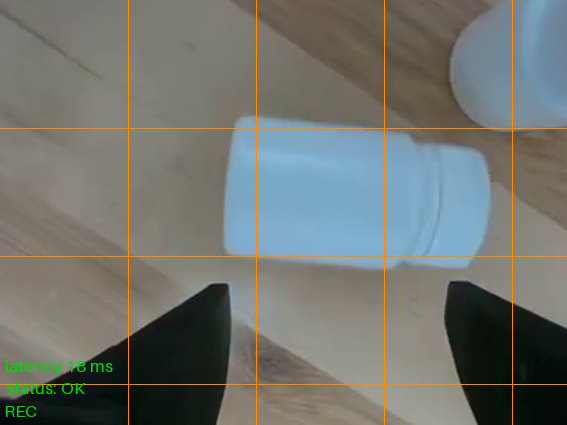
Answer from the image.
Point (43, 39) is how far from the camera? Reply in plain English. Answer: About 16.2 cm from the camera.
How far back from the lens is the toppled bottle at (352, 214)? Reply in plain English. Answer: Maybe 13.2 cm.
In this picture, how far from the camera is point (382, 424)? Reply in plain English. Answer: Roughly 17.9 cm.
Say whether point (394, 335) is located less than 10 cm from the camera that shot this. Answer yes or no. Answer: No.
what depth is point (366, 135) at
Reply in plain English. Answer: Depth: 13.2 cm.
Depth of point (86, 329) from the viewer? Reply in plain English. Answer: Somewhere near 17.2 cm.
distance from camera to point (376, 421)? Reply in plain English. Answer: Depth: 17.9 cm.
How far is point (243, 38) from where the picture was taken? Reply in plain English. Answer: I'd say 16.3 cm.
